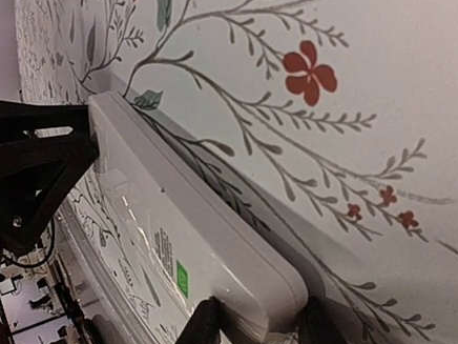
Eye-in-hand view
[request] Operator check: the floral table cloth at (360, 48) left or right of TCP?
[reply] Right
